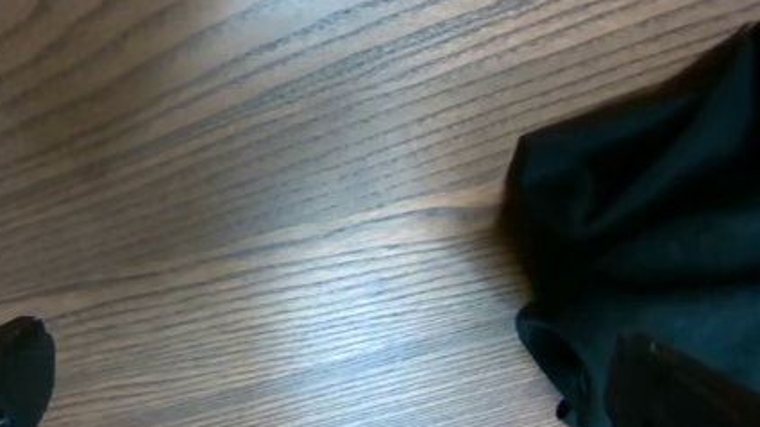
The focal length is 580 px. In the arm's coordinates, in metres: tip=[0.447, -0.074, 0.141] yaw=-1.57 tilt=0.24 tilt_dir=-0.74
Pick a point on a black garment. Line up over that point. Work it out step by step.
Black garment: at (707, 209)
Going straight down, the gripper lands at: (270, 131)
Gap right in the image ~ 0.166 m
Gap up in the image ~ -0.026 m
Image right, in the arm's axes = (cos(yaw), sin(yaw)) = (cos(-1.57), sin(-1.57)) = (0.001, -1.000)
Image up, in the arm's axes = (-sin(yaw), cos(yaw)) = (1.000, 0.001)
Move = gap right * image right + gap up * image up = 0.166 * (0.001, -1.000) + (-0.026) * (1.000, 0.001) = (-0.026, -0.166) m
Target = tip + move = (0.447, -0.074) + (-0.026, -0.166) = (0.421, -0.240) m
Length of the move = sqrt((-0.026)**2 + (-0.166)**2) = 0.168 m
Lined up before moving (within 0.02 m)? 0.168 >= 0.02, so no
